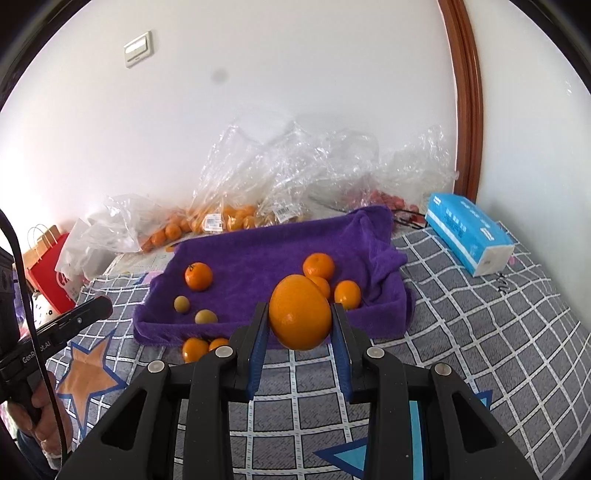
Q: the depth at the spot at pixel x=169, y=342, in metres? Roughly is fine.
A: Approximately 0.23 m.
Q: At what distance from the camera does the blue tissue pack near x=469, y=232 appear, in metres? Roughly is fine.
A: It's roughly 0.25 m from the lens.
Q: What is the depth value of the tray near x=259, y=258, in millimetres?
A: Roughly 366 mm.
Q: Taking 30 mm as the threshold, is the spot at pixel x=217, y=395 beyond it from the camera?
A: Yes.
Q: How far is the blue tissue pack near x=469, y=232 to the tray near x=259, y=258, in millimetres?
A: approx 326 mm
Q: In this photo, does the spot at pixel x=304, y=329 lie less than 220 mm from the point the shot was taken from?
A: Yes.
